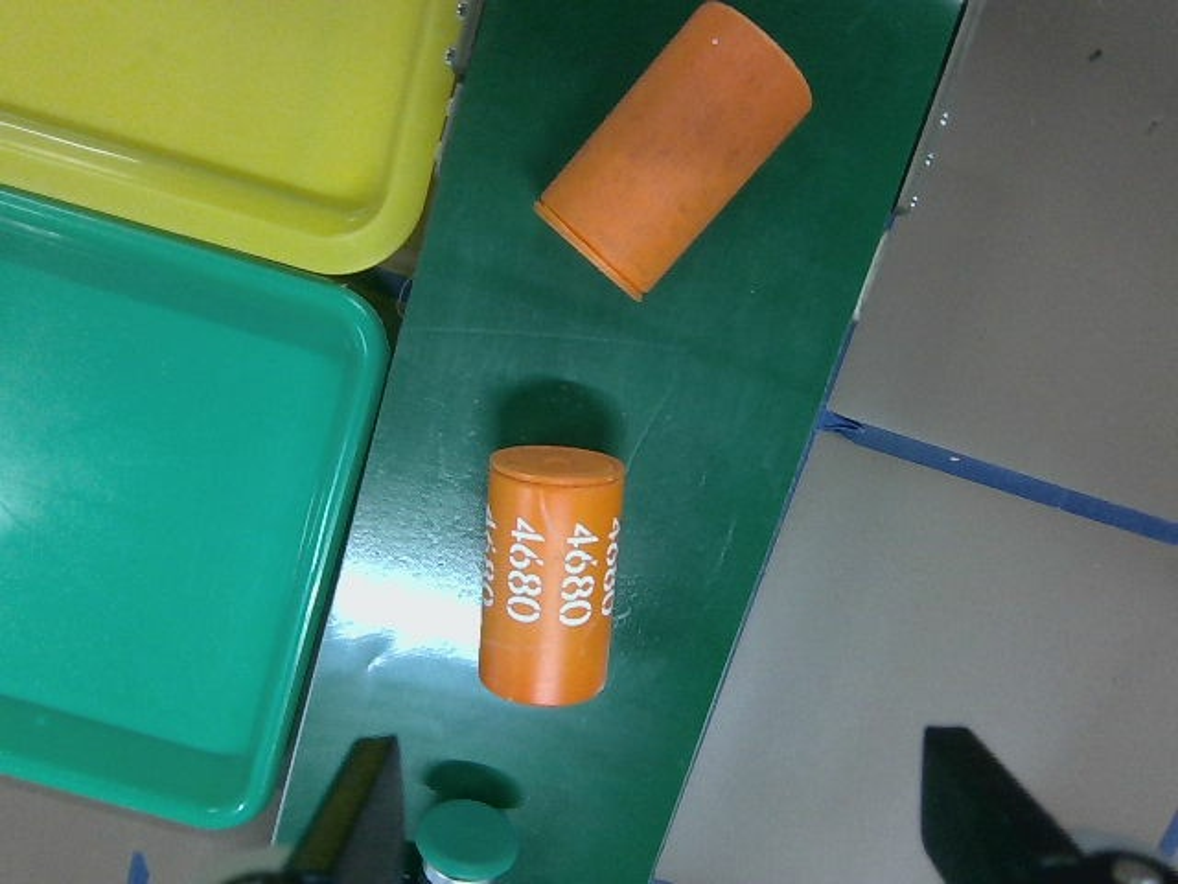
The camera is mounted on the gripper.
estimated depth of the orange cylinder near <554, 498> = 10.4 in.
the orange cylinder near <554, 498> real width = 1.7 in.
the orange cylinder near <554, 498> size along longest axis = 3.4 in.
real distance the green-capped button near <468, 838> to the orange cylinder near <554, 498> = 6.0 in.
